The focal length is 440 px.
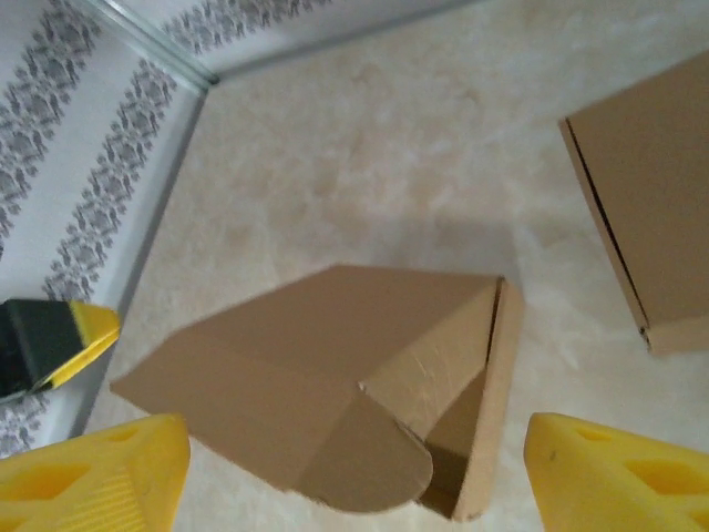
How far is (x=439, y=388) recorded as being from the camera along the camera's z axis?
0.223 meters

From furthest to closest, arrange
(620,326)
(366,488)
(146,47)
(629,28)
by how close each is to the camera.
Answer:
(146,47) > (629,28) > (620,326) > (366,488)

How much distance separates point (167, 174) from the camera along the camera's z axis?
0.771 metres

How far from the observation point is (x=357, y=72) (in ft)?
1.733

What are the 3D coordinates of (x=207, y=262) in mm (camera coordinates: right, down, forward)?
(-200, -12, 592)

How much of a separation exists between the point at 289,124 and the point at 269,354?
431 millimetres

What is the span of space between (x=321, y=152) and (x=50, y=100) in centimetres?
43.4

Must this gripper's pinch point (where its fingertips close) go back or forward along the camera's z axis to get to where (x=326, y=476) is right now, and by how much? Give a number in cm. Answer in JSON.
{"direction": "forward", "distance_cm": 6.0}

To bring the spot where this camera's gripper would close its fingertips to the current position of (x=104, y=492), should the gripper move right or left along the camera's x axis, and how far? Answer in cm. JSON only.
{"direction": "left", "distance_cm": 3.8}

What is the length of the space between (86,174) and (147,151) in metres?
0.107

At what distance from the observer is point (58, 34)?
2.056 feet

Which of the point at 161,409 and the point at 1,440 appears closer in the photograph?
the point at 161,409

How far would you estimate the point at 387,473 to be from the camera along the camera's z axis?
6.47 inches

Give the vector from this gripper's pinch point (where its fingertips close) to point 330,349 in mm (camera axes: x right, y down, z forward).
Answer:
(-13, 4, 122)

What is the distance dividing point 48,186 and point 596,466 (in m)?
0.770

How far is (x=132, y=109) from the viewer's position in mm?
715

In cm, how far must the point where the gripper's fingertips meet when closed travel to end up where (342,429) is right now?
7.5

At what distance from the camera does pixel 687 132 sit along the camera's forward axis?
248mm

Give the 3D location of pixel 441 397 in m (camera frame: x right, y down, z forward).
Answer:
(0.045, 0.065, 0.224)

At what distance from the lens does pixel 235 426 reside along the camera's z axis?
0.596 feet

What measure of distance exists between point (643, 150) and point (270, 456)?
0.267 m

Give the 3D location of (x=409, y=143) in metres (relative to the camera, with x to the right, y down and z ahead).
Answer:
(0.055, -0.129, 0.441)

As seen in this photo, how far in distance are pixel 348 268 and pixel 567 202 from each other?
0.183 metres

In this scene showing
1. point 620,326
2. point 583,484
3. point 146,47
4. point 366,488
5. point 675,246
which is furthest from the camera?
point 146,47

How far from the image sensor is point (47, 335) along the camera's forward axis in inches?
11.33

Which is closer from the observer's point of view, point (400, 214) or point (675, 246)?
point (675, 246)
